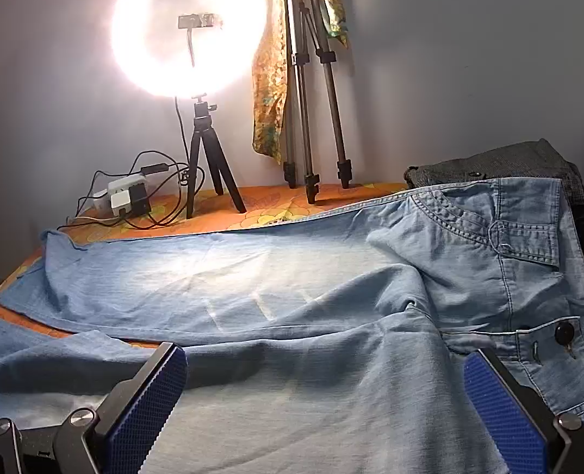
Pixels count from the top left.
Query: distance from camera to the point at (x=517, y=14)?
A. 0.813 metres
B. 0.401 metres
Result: B
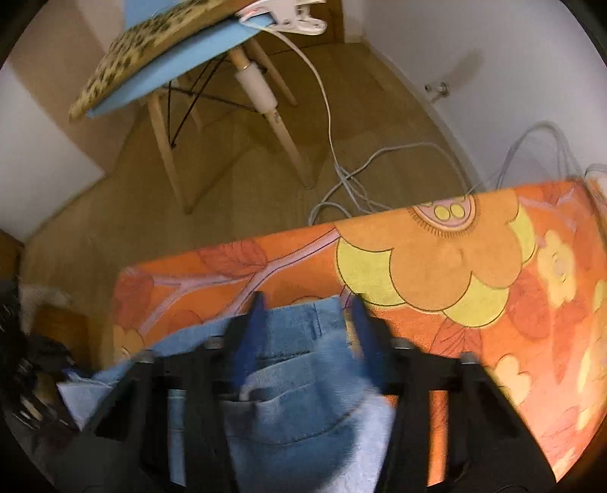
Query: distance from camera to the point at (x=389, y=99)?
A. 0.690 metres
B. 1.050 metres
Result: A
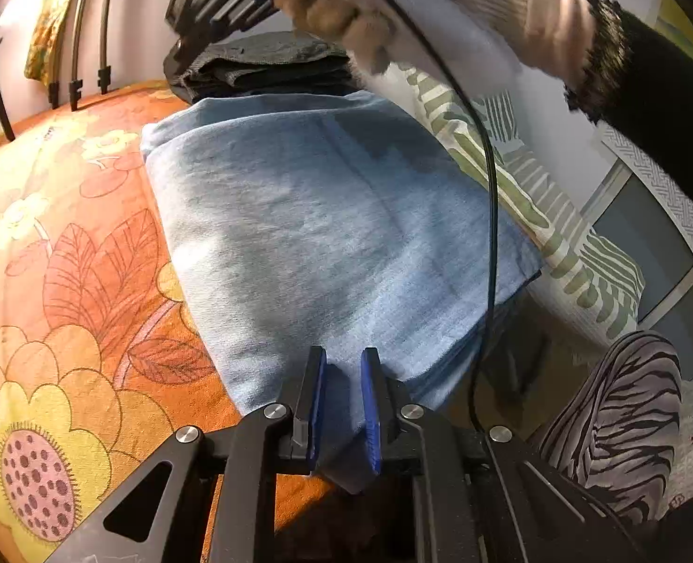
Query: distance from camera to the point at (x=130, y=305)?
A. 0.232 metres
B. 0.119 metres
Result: B
